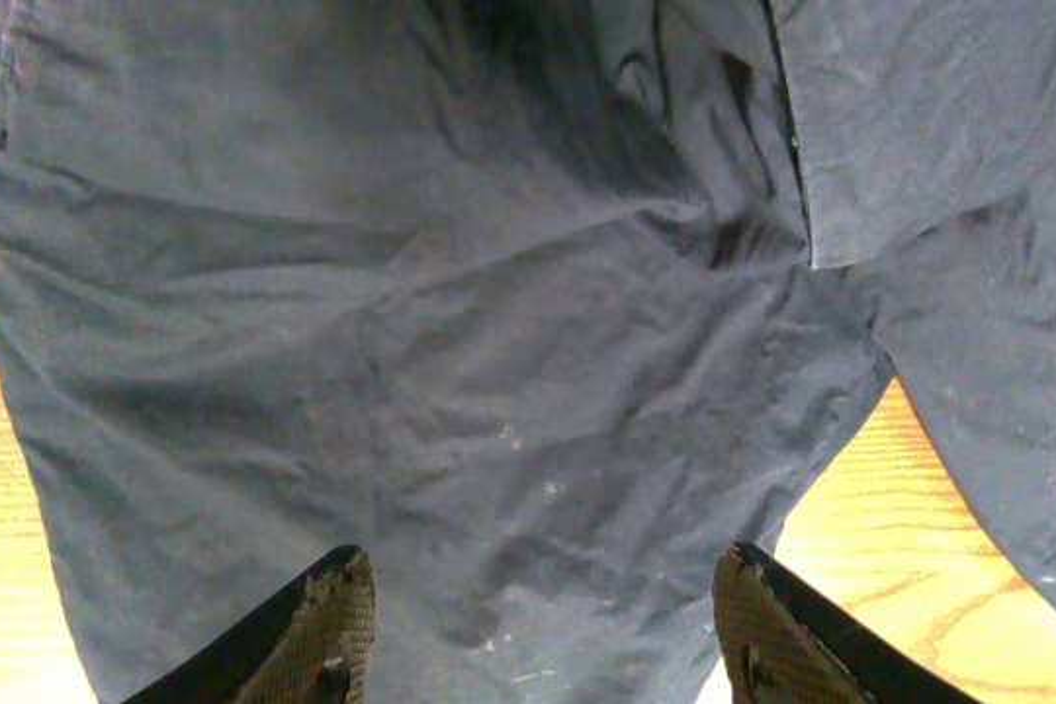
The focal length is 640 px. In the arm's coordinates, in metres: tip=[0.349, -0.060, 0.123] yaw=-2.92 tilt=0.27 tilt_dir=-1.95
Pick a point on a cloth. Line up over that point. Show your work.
Cloth: at (417, 311)
Going straight down, the gripper lands at: (484, 362)
Offset right in the picture ≈ -0.023 m
Offset up in the picture ≈ 0.018 m
Picture right, in the arm's axes = (cos(yaw), sin(yaw)) = (cos(-2.92), sin(-2.92)) = (-0.976, -0.220)
Picture up, in the arm's axes = (-sin(yaw), cos(yaw)) = (0.220, -0.976)
Move = offset right × picture right + offset up × picture up = -0.023 × (-0.976, -0.220) + 0.018 × (0.220, -0.976) = (0.026, -0.013) m
Target = tip + move = (0.349, -0.060) + (0.026, -0.013) = (0.375, -0.073) m
Length of the move = √(0.026² + (-0.013)²) = 0.029 m
Lined up already (within 0.02 m)? 0.029 ≥ 0.02, so no
